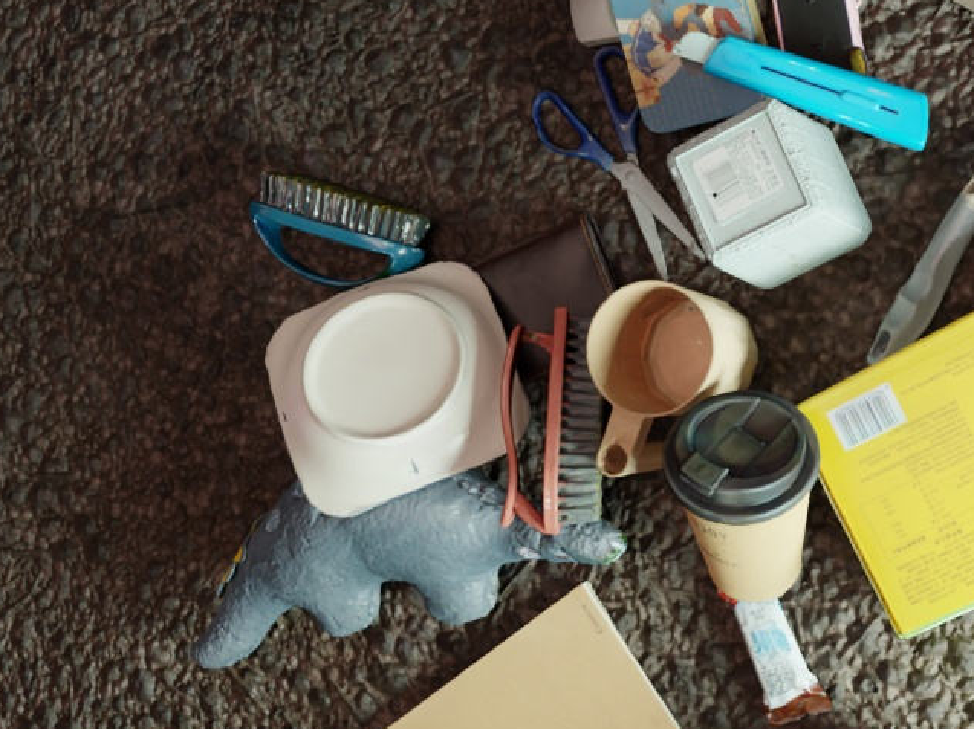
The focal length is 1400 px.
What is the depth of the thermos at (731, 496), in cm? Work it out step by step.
Edges: (738, 390), (738, 603)
Actual span across the view ≈ 13.0 cm
Apparent span = 603 - 390 = 213 px
Distance = focal length · actual span / apparent span = 1400 · 13.0 / 213 = 85.4 cm
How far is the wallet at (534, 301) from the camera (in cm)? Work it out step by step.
Edges: (492, 257), (542, 374)
Actual span across the view ≈ 8.8 cm
Apparent span = √((542 - 492)² + (374 - 257)²) = 127 px
Distance = focal length · actual span / apparent span = 1400 · 8.8 / 127 = 97.0 cm
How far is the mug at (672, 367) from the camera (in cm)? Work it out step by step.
Edges: (658, 279), (658, 470)
Actual span across the view ≈ 12.3 cm
Apparent span = 470 - 279 = 191 px
Distance = focal length · actual span / apparent span = 1400 · 12.3 / 191 = 90.2 cm
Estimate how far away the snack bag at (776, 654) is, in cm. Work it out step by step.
Edges: (765, 600), (802, 717)
Actual span across the view ≈ 8.0 cm
Apparent span = √((802 - 765)² + (717 - 600)²) = 123 px
Distance = focal length · actual span / apparent span = 1400 · 8.0 / 123 = 91.1 cm
